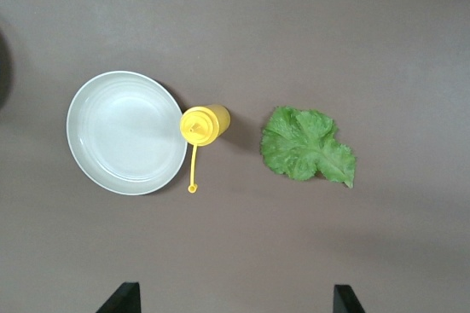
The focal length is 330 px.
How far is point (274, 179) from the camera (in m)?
0.549
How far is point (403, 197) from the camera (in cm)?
53.9
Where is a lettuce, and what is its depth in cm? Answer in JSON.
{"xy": [306, 145], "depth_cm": 52.3}
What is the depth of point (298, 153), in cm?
52.5
